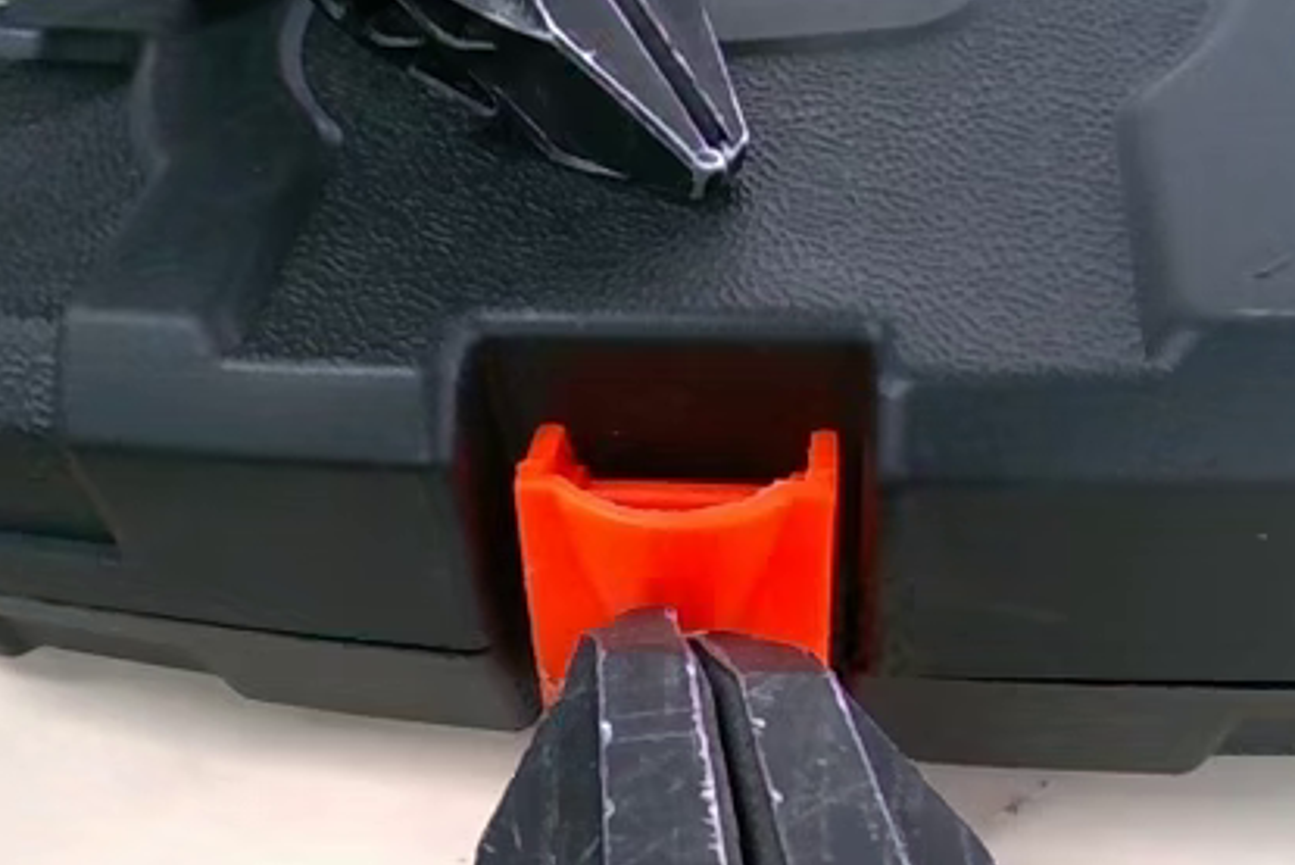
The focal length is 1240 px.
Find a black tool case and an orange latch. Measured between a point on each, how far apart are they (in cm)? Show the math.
Black tool case: pixel (1181, 270), depth ≈ 10.4 cm
Orange latch: pixel (734, 557), depth ≈ 9.9 cm
Gap across the image ≈ 4.5 cm
Depth gap = 10.4 - 9.9 = 0.5 cm
Straight-line distance = √(gap across the image² + depth gap²) = √(4.5² + 0.5²) = 4.5 cm
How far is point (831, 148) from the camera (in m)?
0.121
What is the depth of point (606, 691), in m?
0.084
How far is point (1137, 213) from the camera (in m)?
0.109
